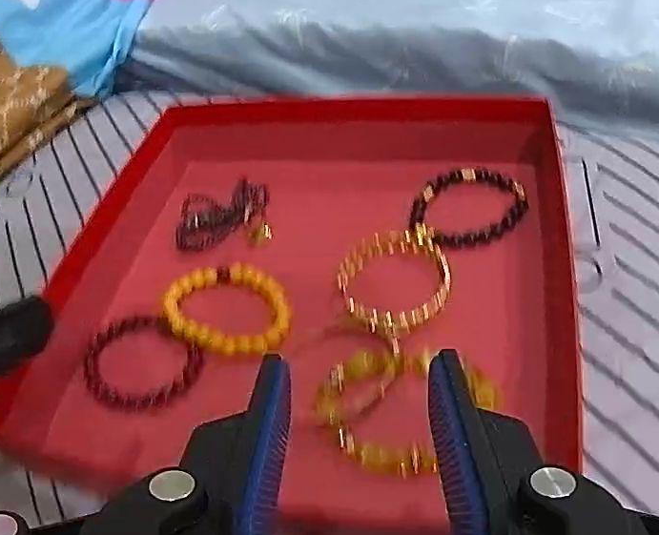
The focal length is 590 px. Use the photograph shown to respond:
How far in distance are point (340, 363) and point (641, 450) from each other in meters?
0.137

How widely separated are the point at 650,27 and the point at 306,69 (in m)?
0.284

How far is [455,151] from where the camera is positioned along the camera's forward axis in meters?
0.345

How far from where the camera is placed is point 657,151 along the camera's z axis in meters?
0.331

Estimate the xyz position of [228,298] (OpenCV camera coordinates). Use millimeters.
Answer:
(-53, 16, 310)

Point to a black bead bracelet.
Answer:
(471,197)

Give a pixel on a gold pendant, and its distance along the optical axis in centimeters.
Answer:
(223,212), 34.3 centimeters

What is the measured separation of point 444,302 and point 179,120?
21.0cm

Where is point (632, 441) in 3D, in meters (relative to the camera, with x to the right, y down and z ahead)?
(0.125, 0.075, 0.216)

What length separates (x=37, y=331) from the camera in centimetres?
16.1

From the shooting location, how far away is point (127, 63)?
529mm

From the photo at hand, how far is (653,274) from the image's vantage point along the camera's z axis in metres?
0.270

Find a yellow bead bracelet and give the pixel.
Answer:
(228,309)

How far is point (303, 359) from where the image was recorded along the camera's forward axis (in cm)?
27.6

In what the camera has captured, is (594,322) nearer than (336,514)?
No

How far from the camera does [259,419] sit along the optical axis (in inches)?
3.82

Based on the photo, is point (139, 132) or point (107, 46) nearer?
point (139, 132)

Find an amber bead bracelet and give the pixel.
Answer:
(402, 421)

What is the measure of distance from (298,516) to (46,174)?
0.365 meters

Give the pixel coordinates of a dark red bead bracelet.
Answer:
(142, 361)

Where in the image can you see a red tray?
(560, 255)

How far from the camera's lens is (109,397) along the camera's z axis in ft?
0.890

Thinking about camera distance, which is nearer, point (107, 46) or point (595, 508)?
point (595, 508)
